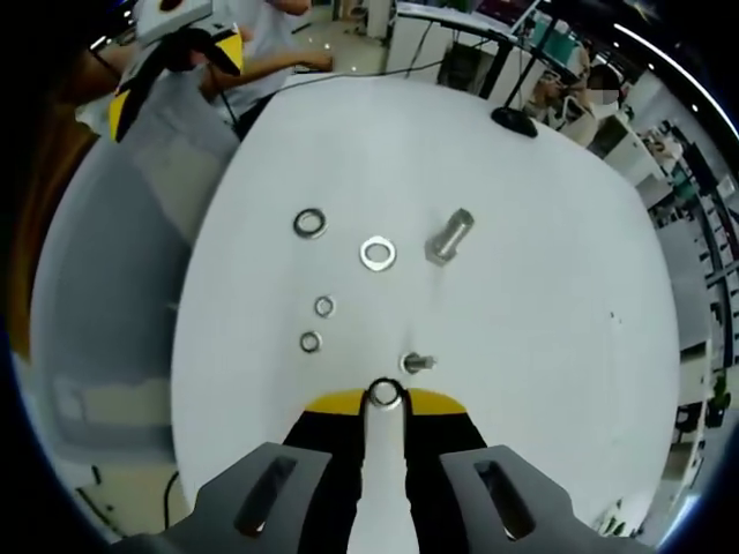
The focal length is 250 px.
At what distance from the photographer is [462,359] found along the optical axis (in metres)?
0.209

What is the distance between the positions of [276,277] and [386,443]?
0.179 m

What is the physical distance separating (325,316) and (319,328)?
1.1 cm

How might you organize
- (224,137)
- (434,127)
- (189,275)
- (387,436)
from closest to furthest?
(387,436) < (189,275) < (224,137) < (434,127)

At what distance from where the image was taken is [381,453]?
175 mm

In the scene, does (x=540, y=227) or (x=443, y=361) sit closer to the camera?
(x=443, y=361)

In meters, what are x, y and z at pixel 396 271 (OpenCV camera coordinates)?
(0.018, -0.010, 0.229)

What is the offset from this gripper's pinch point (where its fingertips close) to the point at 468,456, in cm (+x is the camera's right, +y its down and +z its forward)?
(2.2, -1.3, -7.3)

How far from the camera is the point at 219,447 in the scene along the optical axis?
0.154 meters

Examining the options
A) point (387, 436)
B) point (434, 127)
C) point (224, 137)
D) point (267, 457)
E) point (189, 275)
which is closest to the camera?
point (267, 457)

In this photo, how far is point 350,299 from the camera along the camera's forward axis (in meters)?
0.216

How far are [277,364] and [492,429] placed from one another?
0.210 metres

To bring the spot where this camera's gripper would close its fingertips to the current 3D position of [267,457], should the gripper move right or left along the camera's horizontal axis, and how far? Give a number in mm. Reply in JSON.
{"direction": "left", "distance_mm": 35}

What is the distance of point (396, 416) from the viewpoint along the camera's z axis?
7.36 inches

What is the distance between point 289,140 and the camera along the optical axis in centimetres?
27.9

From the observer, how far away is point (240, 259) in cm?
21.8

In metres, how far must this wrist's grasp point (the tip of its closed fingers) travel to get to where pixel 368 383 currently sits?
0.073

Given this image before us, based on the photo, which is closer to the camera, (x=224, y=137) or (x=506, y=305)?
(x=506, y=305)

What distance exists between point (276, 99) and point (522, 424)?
588 millimetres

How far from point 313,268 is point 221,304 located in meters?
0.099

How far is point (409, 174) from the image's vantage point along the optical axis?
27.3 centimetres

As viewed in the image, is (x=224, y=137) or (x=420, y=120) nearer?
(x=224, y=137)

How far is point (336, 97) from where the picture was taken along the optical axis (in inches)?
12.78

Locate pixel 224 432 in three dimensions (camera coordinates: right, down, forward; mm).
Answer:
(-140, 137, 161)

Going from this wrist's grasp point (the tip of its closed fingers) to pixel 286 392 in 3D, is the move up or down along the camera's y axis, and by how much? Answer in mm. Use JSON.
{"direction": "down", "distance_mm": 32}

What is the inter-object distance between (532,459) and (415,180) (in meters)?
0.356

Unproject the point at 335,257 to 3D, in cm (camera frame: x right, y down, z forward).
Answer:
(-3.9, -2.3, 22.7)
